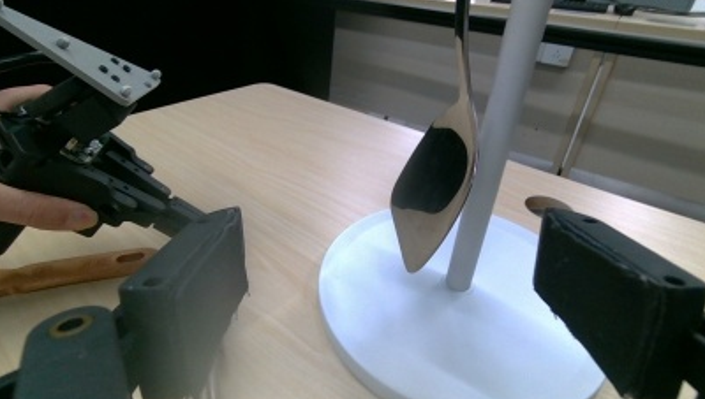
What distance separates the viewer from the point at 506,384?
8.58 inches

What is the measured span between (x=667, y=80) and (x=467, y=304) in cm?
130.2

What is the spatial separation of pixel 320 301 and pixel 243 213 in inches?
5.56

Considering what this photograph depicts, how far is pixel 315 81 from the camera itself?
4.698 feet

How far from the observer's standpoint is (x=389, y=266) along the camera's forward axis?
0.988 ft

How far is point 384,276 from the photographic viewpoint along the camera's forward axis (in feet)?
0.954

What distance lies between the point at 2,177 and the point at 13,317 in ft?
0.350

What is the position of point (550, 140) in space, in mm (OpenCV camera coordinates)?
(727, -220, 1392)

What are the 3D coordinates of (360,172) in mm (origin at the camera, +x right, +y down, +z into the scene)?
(9, -31, 447)

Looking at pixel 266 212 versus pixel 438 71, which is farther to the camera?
pixel 438 71

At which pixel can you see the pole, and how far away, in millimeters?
(496, 143), 217 millimeters

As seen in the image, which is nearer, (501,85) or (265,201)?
(501,85)

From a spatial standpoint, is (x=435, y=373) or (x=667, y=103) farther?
(x=667, y=103)

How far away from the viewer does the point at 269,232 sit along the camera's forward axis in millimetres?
346

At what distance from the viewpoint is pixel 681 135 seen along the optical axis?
117.2cm

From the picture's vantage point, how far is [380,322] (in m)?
0.254

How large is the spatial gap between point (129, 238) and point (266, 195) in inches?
5.06

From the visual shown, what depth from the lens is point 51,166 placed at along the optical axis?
0.698 feet
